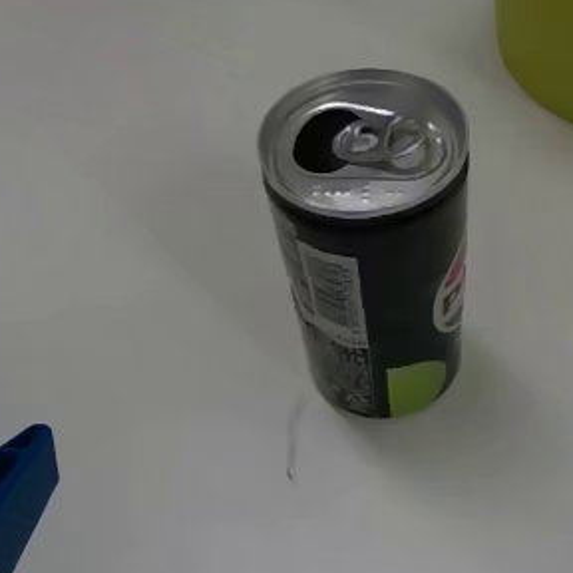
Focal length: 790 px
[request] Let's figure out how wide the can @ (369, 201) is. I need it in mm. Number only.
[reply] 47
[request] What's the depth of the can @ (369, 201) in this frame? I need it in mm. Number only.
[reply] 181
